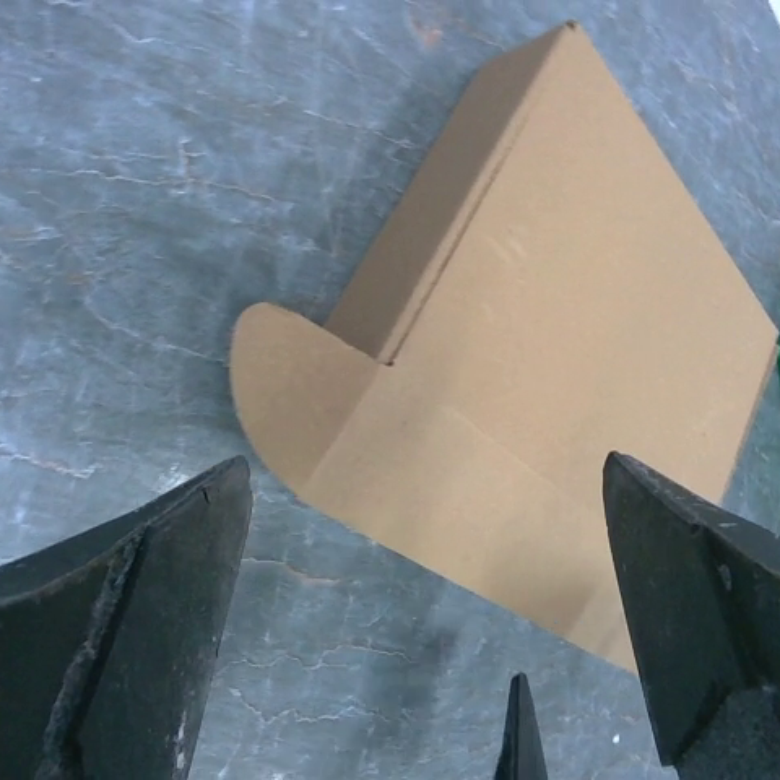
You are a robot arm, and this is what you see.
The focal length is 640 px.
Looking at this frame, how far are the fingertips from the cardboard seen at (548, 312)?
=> 0.155 m.
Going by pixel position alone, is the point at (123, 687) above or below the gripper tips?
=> Below.
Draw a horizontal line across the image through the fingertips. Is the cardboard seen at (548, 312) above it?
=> Yes.
